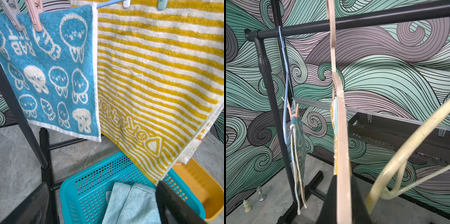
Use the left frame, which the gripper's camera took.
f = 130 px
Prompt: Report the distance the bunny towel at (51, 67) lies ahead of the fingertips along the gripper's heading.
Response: 202mm

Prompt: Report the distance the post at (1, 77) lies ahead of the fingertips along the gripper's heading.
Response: 178mm

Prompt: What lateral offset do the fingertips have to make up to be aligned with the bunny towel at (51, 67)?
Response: 102mm left

